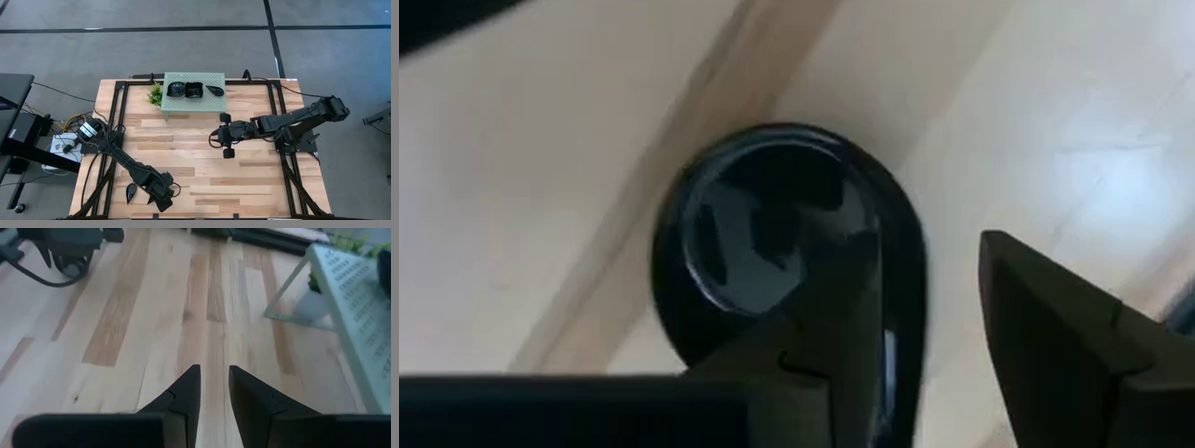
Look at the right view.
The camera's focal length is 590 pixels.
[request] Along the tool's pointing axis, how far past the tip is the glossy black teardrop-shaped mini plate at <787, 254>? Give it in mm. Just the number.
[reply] 7
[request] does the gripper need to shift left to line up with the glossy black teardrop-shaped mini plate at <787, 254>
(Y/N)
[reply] Y
